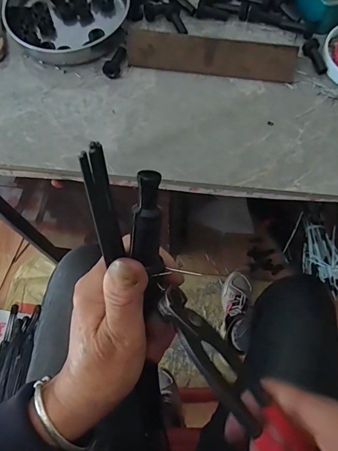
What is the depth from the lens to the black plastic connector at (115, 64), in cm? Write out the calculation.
Edge pixels: (120, 45), (110, 78)
Physical span parallel to the image plane ≈ 3.8 cm
Span in the image = √((120 - 110)² + (78 - 45)²) = 34 px
Focal length ≈ 360 px
Distance from the camera = focal length · physical span / span in the image = 360 · 3.8 / 34 = 40.2 cm
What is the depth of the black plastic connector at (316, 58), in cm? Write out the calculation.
Edge pixels: (308, 39), (319, 75)
Physical span parallel to the image plane ≈ 4.1 cm
Span in the image = √((319 - 308)² + (75 - 39)²) = 38 px
Distance from the camera = focal length · physical span / span in the image = 360 · 4.1 / 38 = 38.8 cm
